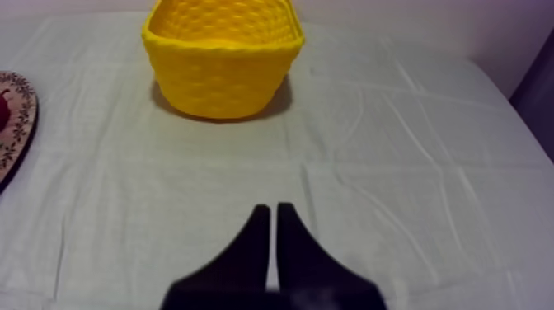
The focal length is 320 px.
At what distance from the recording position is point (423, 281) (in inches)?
11.02

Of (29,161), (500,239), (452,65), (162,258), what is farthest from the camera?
(452,65)

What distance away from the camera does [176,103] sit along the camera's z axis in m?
0.353

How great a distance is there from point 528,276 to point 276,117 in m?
0.389

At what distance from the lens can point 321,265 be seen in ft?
0.266

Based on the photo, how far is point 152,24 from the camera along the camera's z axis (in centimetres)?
31.8

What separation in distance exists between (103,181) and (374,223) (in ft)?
0.920

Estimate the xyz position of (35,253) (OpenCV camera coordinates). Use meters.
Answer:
(-0.228, 0.089, 0.215)

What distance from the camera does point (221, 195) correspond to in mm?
305

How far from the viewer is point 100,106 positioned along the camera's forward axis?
0.350 m

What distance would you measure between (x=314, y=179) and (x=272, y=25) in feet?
0.811

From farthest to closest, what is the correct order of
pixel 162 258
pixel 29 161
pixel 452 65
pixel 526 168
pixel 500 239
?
pixel 452 65 → pixel 526 168 → pixel 500 239 → pixel 29 161 → pixel 162 258

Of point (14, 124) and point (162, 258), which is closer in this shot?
point (162, 258)

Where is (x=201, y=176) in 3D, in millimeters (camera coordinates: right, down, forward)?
(-85, 21, 315)

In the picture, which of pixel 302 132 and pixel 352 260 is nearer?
pixel 352 260

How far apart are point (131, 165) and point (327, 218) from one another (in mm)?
208

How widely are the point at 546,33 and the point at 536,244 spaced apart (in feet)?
2.228

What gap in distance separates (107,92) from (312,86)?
0.287 metres

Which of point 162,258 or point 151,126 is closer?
point 162,258

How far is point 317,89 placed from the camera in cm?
45.5

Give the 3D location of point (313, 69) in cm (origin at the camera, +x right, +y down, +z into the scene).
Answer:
(4.3, -13.6, 49.1)

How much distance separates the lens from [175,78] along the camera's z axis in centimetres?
31.6

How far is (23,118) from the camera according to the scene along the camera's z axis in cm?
29.9
